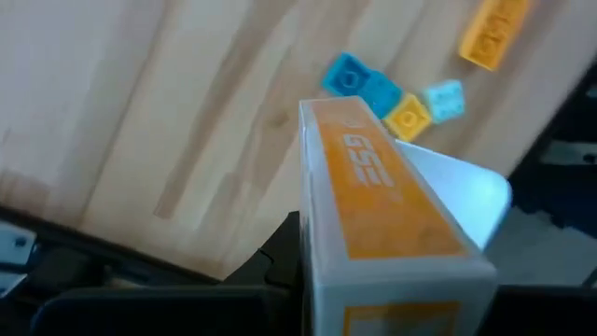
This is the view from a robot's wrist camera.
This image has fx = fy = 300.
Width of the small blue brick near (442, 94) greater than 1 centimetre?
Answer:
Yes.
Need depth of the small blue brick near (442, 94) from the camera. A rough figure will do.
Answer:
27 centimetres.
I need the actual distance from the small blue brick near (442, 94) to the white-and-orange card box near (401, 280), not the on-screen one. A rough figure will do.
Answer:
26 centimetres.
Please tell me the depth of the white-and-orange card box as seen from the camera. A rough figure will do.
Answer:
5 centimetres.
